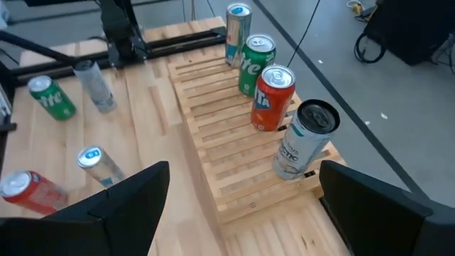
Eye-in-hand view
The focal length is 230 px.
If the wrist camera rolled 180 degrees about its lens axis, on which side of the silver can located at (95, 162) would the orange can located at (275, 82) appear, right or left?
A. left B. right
A.
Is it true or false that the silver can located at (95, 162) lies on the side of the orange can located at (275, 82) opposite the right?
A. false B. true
B.
